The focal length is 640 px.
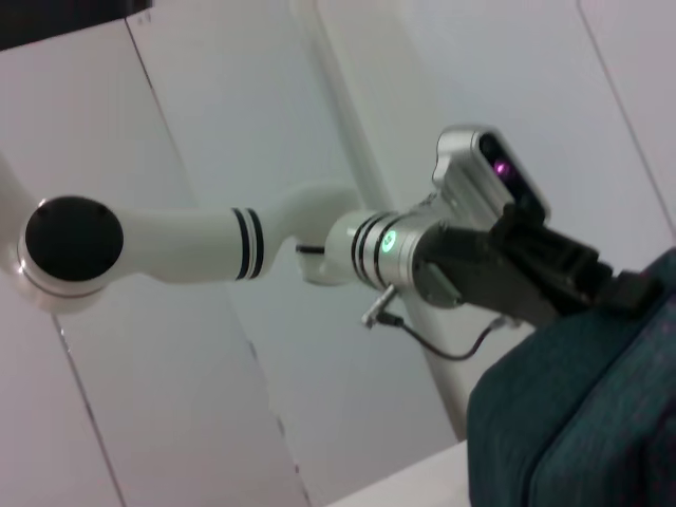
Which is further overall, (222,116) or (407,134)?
(222,116)

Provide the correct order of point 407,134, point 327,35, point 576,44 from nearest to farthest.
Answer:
point 576,44 → point 407,134 → point 327,35

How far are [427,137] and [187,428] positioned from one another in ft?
2.861

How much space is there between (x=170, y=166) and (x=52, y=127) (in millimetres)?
275

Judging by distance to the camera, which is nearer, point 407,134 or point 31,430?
point 407,134

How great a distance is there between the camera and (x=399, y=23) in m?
1.068

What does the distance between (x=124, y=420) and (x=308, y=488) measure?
1.486 ft

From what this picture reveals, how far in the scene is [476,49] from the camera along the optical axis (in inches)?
35.02

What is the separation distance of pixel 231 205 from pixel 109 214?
1084mm

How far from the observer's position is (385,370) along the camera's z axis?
1502 mm

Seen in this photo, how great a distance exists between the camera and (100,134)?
1.507m

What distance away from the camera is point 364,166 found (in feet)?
4.738

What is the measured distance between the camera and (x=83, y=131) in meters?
1.501

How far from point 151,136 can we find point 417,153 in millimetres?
696

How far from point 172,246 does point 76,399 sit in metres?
1.145

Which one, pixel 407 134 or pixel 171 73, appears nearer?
pixel 407 134

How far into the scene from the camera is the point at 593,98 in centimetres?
72.3

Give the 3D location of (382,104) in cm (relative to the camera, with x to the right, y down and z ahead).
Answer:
(7.3, -29.4, 123.9)

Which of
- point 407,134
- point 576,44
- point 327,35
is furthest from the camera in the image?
point 327,35

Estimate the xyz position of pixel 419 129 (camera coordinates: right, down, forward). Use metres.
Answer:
(0.132, -0.223, 1.131)

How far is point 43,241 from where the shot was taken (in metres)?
0.424

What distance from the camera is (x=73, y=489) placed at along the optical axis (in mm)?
1419

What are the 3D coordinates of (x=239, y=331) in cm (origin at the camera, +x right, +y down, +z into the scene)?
(-25.3, 18.0, 152.8)
